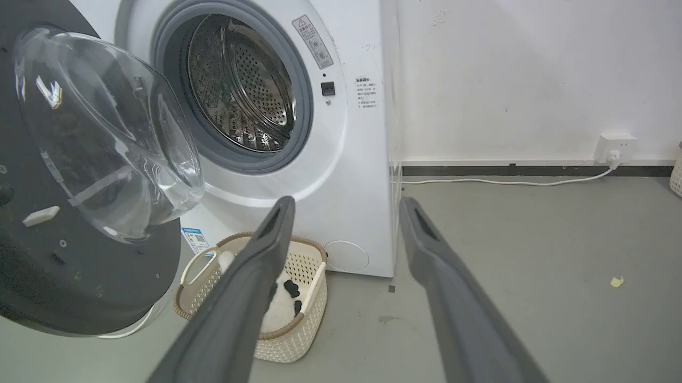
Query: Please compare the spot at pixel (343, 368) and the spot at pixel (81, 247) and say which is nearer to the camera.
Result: spot at pixel (81, 247)
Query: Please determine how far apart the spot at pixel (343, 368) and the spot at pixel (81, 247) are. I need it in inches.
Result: 18.7
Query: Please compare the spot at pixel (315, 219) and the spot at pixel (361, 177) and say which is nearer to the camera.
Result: spot at pixel (361, 177)
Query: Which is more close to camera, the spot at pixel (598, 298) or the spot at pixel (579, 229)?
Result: spot at pixel (598, 298)
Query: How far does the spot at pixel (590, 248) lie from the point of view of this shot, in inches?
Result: 25.4
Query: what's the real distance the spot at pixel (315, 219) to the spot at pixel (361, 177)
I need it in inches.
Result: 6.2
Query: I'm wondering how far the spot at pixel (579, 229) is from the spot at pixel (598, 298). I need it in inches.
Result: 9.2
